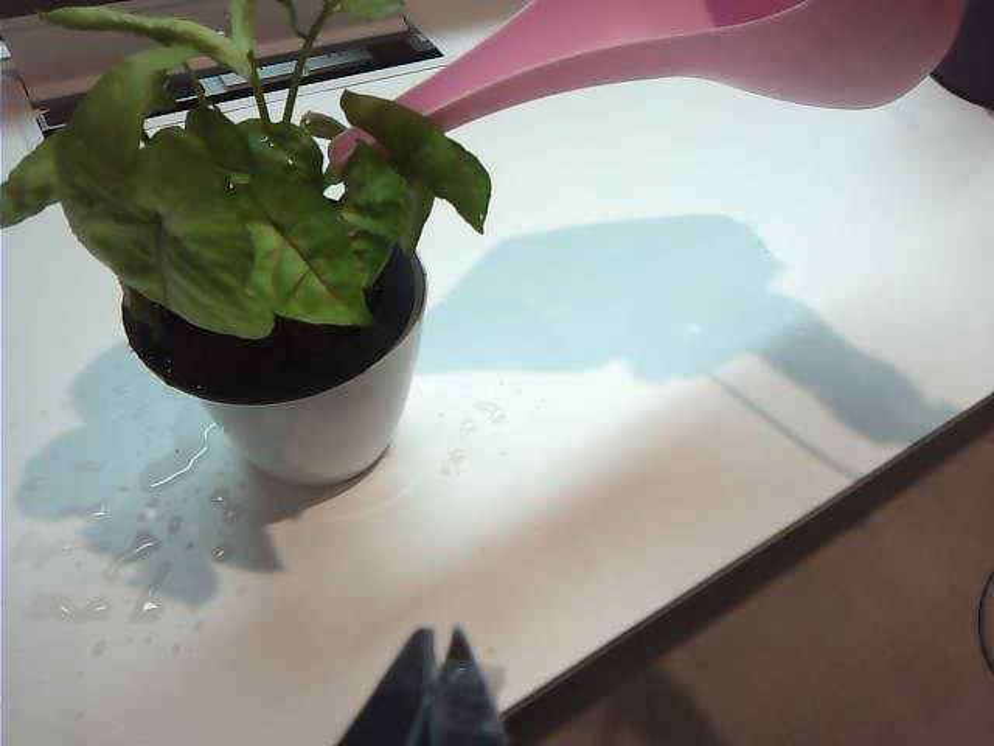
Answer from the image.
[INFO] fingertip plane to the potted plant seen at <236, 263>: 12.2 centimeters
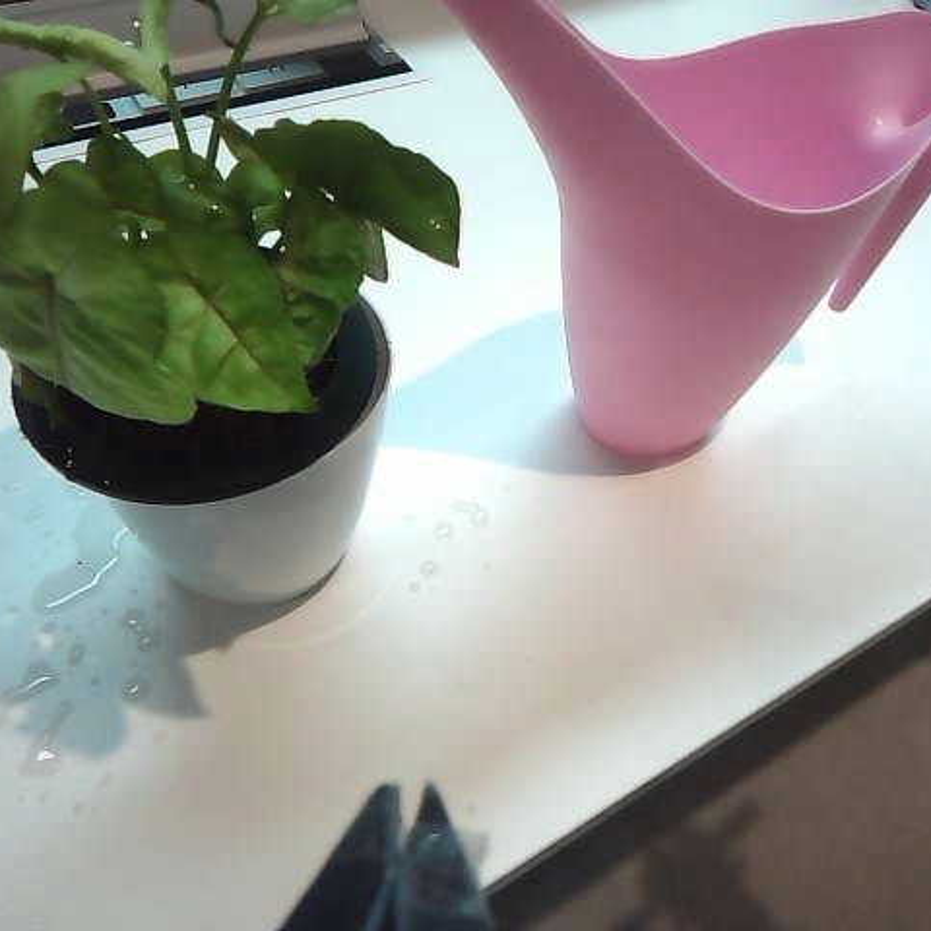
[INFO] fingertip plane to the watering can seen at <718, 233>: 26.4 centimeters
